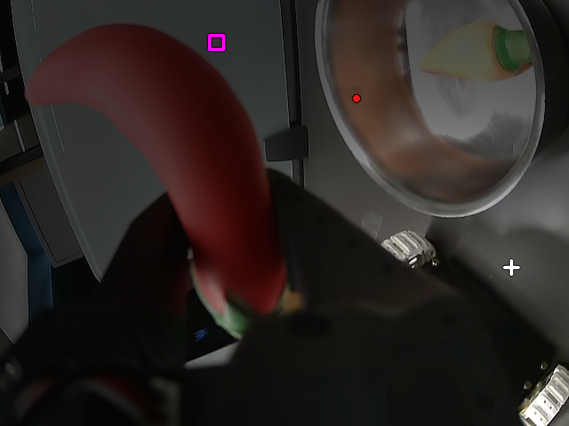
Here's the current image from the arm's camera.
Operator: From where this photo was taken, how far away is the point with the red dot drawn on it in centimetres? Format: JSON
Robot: {"answer_cm": 32.7}
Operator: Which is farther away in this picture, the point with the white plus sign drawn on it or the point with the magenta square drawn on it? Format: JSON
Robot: {"answer": "point with the magenta square drawn on it"}
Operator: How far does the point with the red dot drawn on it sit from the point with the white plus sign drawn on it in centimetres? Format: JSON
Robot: {"answer_cm": 22.2}
